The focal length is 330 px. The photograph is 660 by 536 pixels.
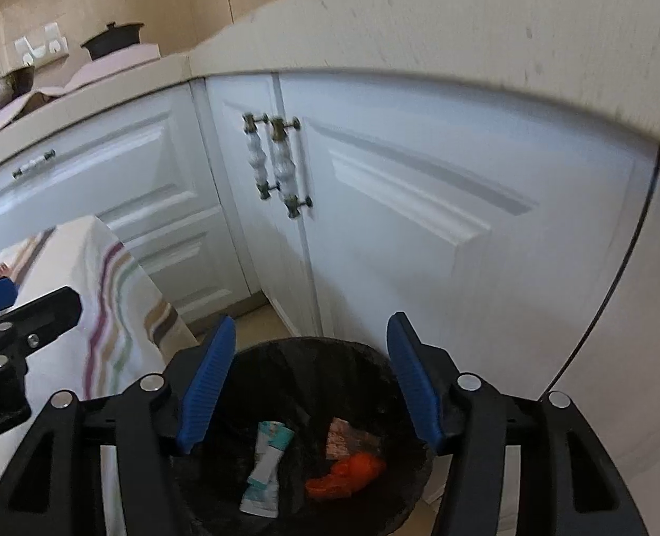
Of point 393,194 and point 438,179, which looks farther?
point 393,194

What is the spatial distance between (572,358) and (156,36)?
4.401 ft

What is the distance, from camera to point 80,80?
491 mm

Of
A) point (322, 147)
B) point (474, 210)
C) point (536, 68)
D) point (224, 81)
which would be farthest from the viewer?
point (224, 81)

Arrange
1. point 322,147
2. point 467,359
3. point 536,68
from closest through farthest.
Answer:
point 536,68 < point 467,359 < point 322,147

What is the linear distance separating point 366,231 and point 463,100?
16.2 cm

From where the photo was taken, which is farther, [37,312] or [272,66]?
[272,66]

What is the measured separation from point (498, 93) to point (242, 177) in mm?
553

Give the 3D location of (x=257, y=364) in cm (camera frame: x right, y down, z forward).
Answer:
(-8.8, 12.1, 38.4)

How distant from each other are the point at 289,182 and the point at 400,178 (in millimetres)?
155

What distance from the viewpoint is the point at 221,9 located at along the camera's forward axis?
600mm

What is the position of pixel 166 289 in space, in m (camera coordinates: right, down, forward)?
(-0.436, 0.065, 0.796)

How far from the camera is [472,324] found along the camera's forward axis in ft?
0.695

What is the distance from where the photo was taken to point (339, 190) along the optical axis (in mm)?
301

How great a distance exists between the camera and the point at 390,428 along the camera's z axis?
0.338 meters

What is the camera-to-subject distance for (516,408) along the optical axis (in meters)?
0.072

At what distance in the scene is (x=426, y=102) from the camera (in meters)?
0.160

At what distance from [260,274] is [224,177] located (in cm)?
27.7

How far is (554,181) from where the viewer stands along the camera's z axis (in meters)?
0.117

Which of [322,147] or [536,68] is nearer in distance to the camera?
[536,68]

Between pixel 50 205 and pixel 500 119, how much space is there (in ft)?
2.624

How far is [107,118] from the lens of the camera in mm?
502

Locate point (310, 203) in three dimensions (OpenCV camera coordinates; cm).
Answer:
(-2.2, -7.4, 36.4)
